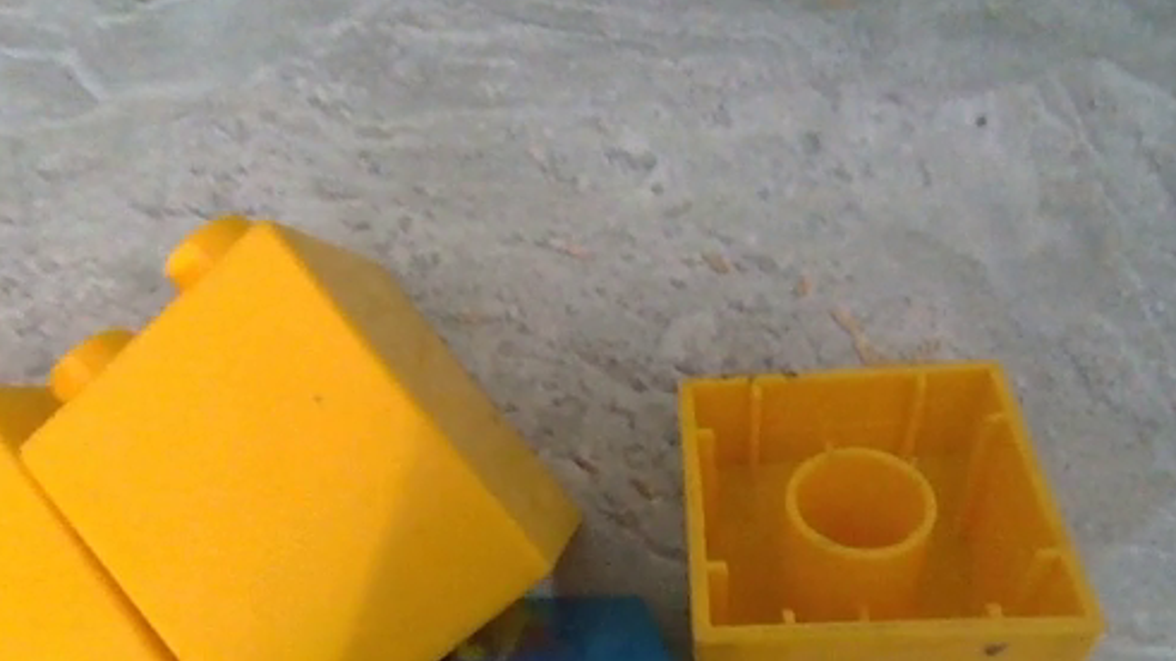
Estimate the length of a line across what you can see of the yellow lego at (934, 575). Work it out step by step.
Physical size ≈ 3.1 cm
Edge pixels: (690, 590), (1077, 567)
Size in pixels = sqrt((1077 - 690)^2 + (590 - 567)^2) = 388 px
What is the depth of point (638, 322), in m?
0.105
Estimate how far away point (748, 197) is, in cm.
10.2
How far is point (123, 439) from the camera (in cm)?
8.1
